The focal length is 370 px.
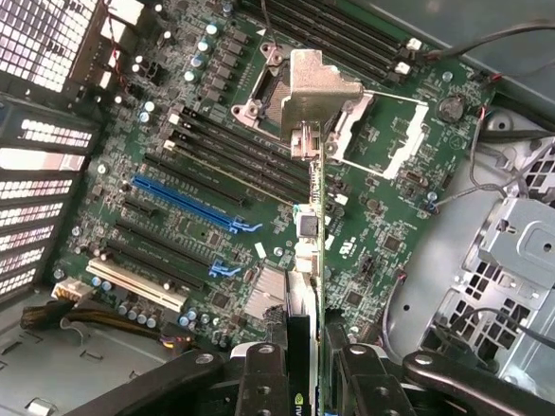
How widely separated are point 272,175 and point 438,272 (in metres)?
0.18

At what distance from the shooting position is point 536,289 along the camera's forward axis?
0.845 ft

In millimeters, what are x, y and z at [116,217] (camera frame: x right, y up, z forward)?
(-138, -8, 322)

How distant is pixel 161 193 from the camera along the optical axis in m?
0.32

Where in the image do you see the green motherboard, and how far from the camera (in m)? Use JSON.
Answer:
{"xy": [388, 220], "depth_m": 0.323}

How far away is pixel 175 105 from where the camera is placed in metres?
0.31

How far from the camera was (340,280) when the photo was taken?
0.33 m

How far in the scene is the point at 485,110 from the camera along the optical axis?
0.30 m

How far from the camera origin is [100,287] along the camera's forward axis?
1.068 feet

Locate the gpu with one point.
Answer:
[308, 226]

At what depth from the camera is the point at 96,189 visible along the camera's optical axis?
319 mm

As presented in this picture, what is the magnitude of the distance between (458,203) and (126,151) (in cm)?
29.8

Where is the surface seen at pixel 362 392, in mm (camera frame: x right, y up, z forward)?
(19, -41, 81)

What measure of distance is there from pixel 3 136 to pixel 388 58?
278 mm

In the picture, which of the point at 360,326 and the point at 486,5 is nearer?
the point at 486,5

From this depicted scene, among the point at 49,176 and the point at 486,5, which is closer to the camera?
the point at 486,5

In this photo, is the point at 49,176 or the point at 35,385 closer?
the point at 35,385

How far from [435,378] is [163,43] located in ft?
1.01

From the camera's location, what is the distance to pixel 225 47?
0.31m
